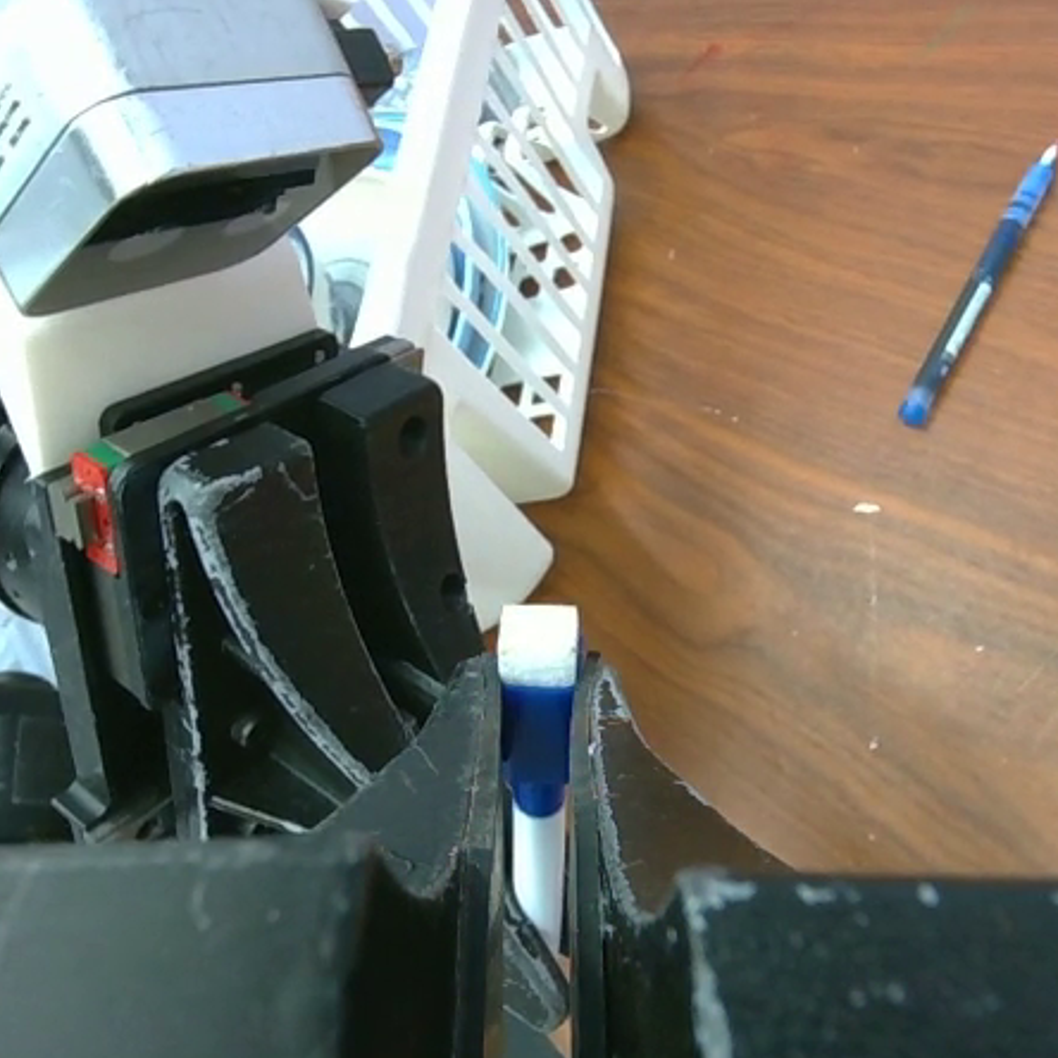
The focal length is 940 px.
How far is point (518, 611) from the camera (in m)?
0.136
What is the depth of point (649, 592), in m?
0.387
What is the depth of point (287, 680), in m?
0.152
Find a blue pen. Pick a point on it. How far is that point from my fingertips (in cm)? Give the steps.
Where the fingertips would meet: pixel (536, 685), depth: about 14.9 cm
Blue pen: pixel (1021, 210), depth: about 34.7 cm
Ahead = object depth - fingertip depth = 34.7 - 14.9 = 19.8 cm
Right of the fingertips: about 17.9 cm
Down from the fingertips: about -15.3 cm
Straight-line distance = sqrt(ahead^2 + right^2 + down^2) = sqrt(19.8^2 + 17.9^2 + (-15.3)^2) = 30.8 cm
